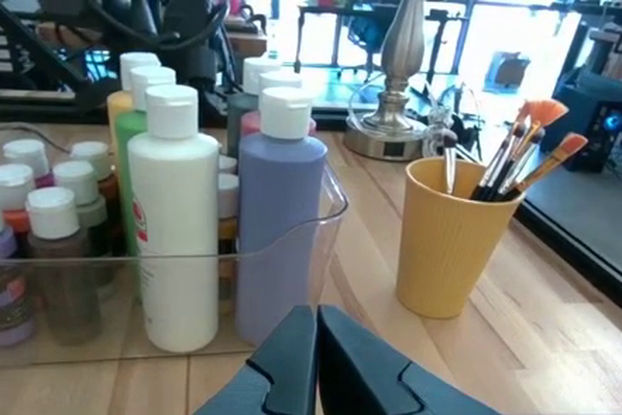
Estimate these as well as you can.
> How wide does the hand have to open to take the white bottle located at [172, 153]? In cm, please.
About 4.4 centimeters.
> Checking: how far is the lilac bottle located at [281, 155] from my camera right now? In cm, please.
Maybe 24.2 centimeters.
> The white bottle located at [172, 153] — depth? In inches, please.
Its depth is about 9.0 inches.
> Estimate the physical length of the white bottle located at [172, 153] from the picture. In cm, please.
About 16.2 centimeters.
